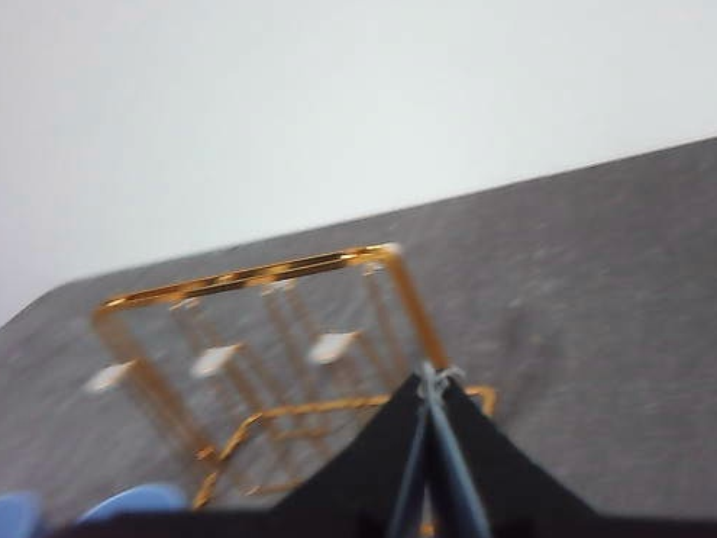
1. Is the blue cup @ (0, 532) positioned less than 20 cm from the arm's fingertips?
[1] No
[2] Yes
[1] No
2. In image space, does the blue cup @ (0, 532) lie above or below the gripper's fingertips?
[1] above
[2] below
[2] below
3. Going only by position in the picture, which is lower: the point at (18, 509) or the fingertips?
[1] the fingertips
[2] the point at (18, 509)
[2] the point at (18, 509)
